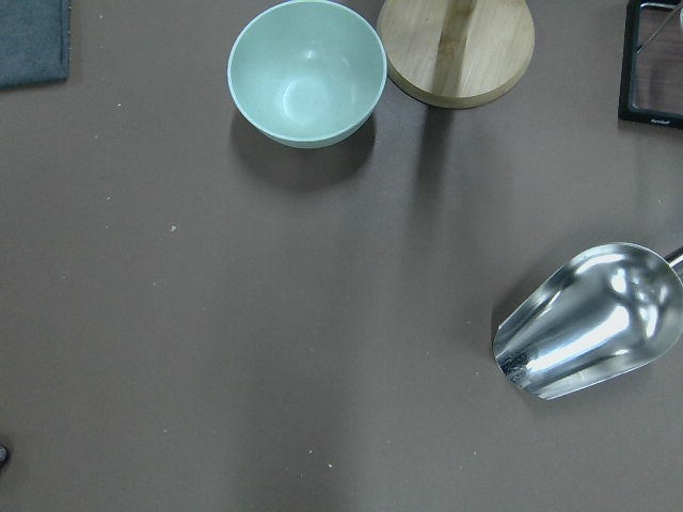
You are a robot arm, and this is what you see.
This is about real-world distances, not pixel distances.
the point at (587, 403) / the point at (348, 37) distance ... 375mm
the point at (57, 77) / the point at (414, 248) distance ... 384mm
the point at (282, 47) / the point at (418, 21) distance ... 135mm
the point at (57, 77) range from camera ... 481mm
